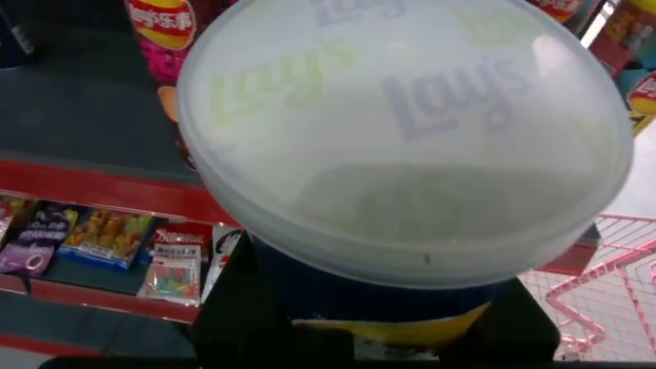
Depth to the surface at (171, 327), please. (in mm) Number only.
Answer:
1004
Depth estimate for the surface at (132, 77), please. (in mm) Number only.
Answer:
477
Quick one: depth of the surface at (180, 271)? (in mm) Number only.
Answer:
695
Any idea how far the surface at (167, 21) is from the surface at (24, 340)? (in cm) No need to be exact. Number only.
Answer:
119
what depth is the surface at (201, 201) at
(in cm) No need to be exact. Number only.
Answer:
35
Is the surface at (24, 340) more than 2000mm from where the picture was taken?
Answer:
No.
